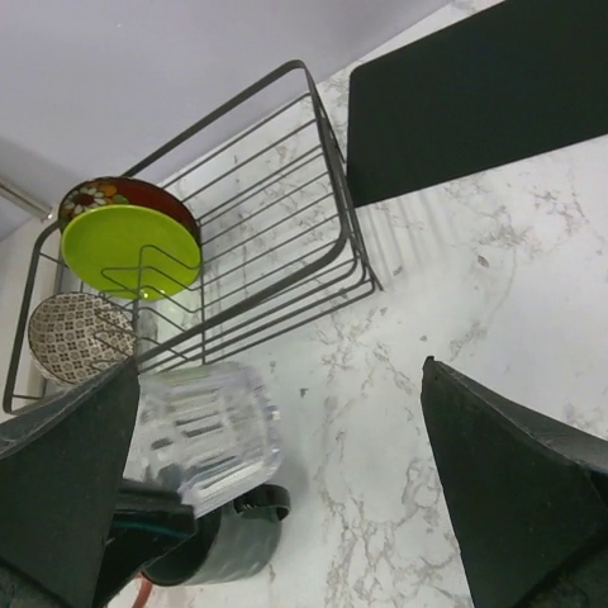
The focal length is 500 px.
Q1. From where this photo was taken, how far away is the dark red bowl at x=123, y=196?
A1. 51.1 cm

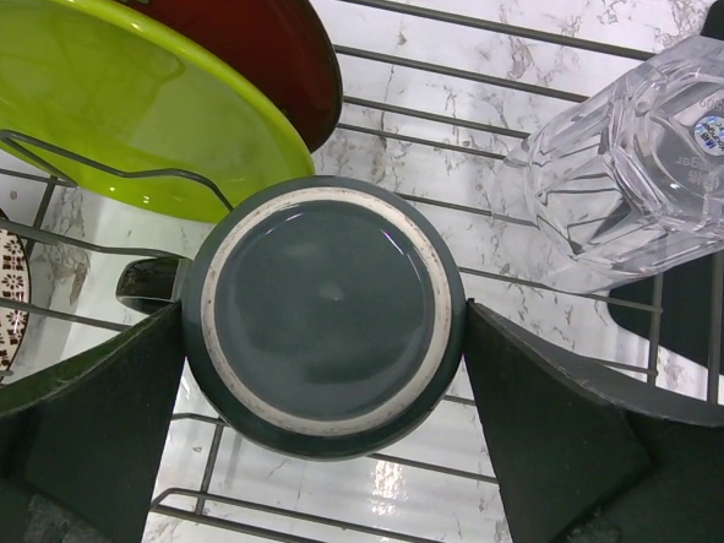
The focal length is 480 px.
Q2. From where this photo was taken, how far away is the dark red bowl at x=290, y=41?
A2. 15.3 cm

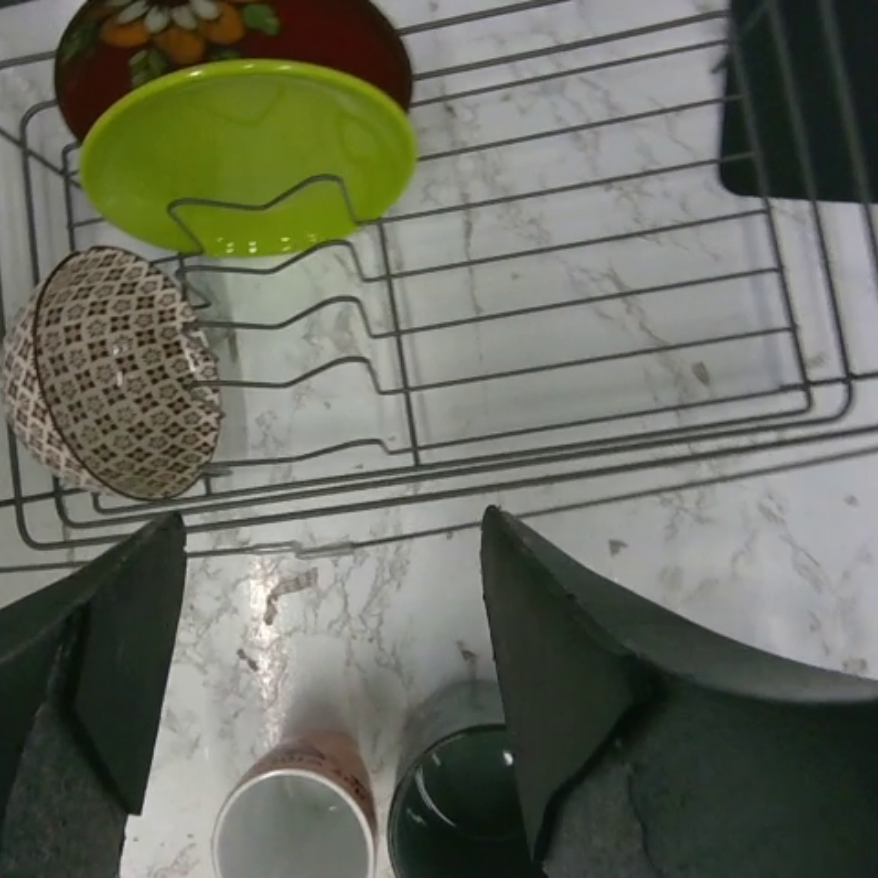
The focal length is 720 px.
Q3. From where this photo was taken, how far away is the plate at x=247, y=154?
A3. 30.4 cm

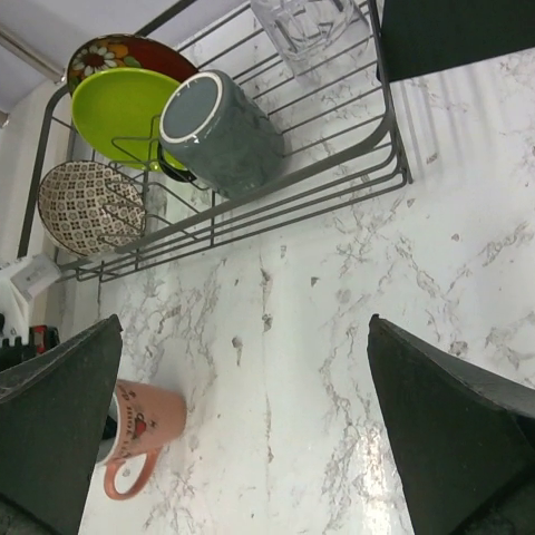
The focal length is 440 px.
Q4. From where this photo was taken, how far away is the mug?
A4. 36.3 cm

